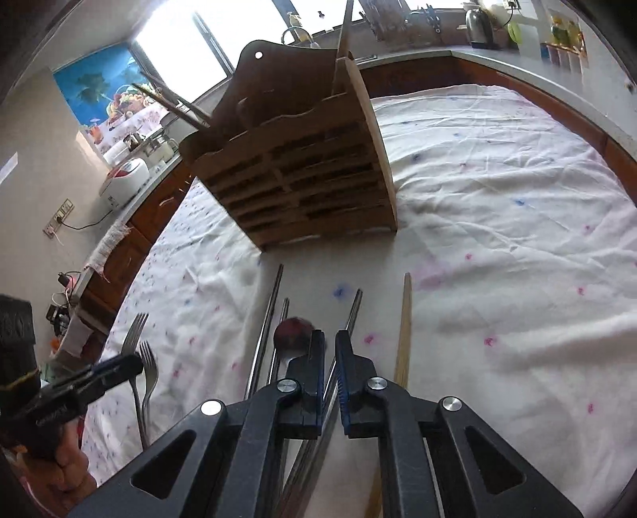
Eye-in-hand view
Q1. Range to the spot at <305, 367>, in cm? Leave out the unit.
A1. 9.2

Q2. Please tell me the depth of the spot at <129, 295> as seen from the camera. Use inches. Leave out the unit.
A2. 14.8

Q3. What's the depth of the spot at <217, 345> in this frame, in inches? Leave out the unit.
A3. 7.6

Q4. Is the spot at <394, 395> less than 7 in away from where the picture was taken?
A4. yes

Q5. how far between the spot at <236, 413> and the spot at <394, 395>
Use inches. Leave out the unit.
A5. 2.1

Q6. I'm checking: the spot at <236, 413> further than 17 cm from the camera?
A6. no

